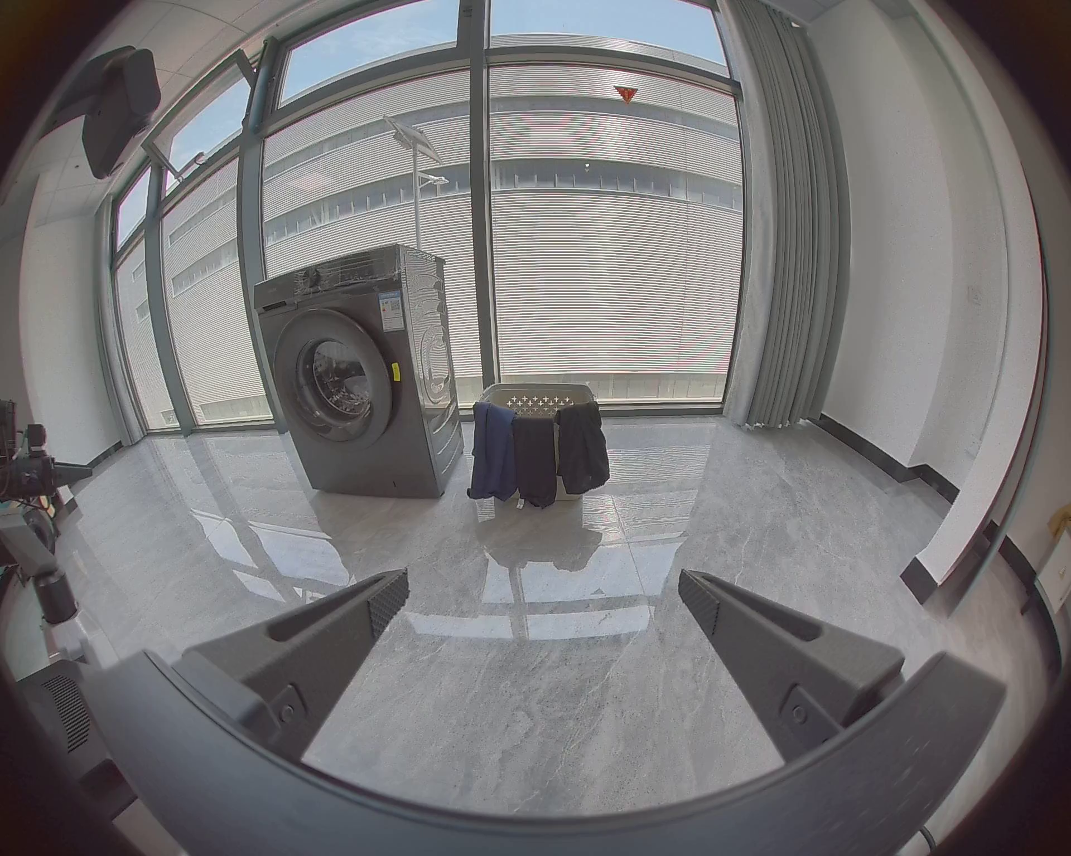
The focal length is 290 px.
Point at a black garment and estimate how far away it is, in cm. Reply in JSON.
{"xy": [582, 444], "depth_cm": 81.6}
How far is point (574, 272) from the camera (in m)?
1.381
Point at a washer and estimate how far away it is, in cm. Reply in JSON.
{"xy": [355, 331], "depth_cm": 70.0}
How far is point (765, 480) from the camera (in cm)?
100.9
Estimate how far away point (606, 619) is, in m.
0.587
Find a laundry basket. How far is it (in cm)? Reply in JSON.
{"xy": [533, 399], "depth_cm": 107.9}
